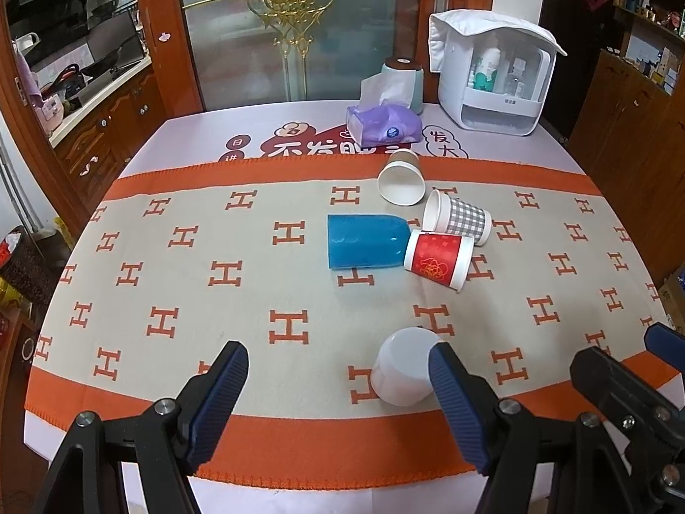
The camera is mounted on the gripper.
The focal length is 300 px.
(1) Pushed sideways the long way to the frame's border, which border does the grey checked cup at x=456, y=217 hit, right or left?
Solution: Left.
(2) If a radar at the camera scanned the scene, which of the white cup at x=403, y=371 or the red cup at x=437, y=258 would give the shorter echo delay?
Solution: The white cup.
